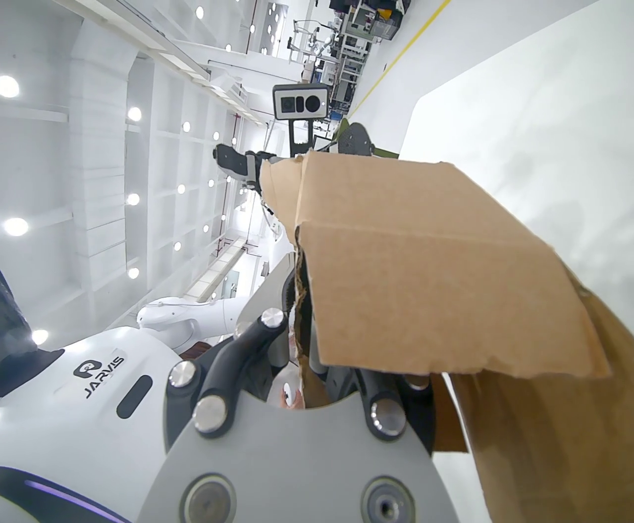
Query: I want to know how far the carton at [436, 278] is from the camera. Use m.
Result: 0.060 m
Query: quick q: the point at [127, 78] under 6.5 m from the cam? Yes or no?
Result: yes
